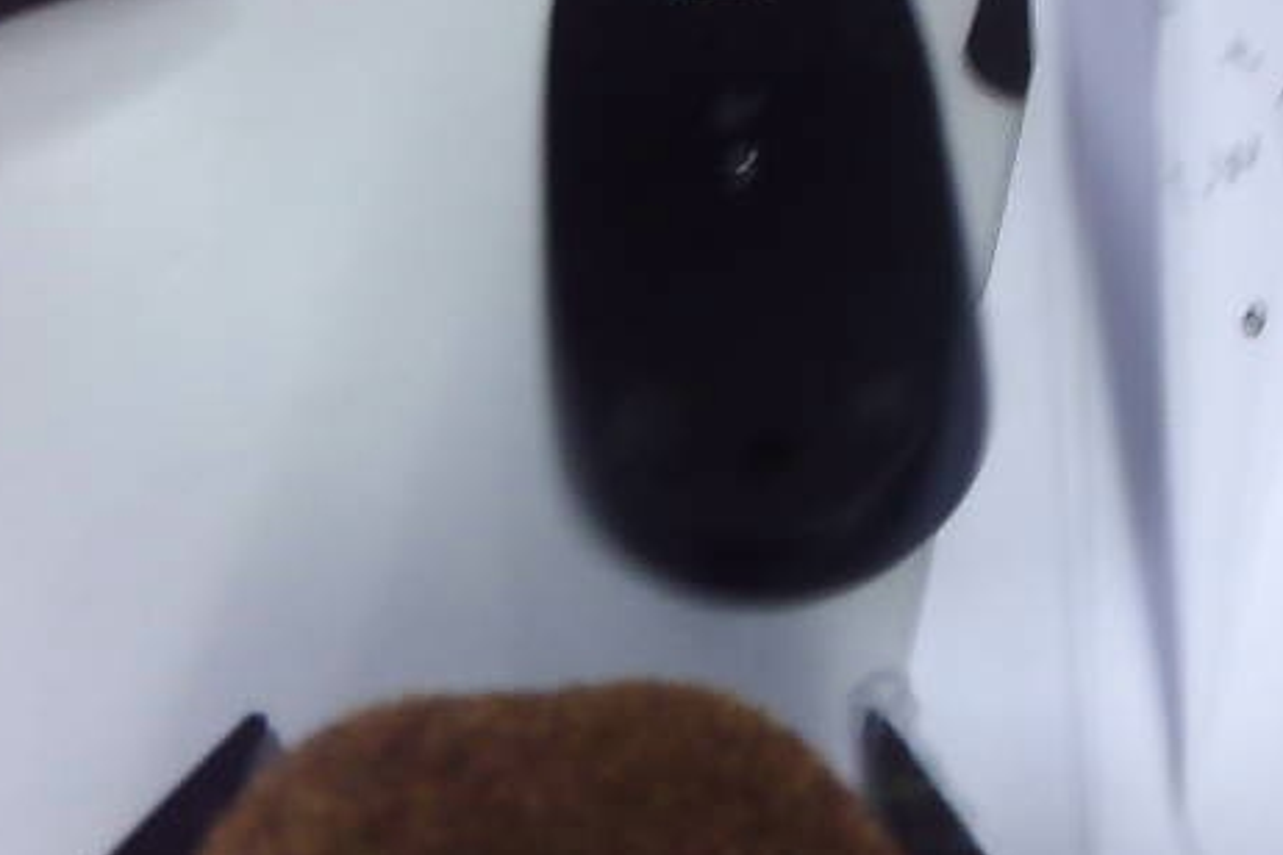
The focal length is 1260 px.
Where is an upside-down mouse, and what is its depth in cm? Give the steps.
Pixel: (762, 237)
Edges: (547, 269), (962, 228)
Span in pixels = √((962 - 547)² + (269 - 228)²) = 417 px
Real span ≈ 5.3 cm
Depth = focal length × real span / span in pixels = 1260 × 5.3 / 417 = 16.0 cm
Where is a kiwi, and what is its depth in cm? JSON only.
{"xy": [545, 803], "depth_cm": 7.2}
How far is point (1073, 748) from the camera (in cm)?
15.6
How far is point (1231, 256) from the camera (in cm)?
18.3
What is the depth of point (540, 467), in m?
0.182
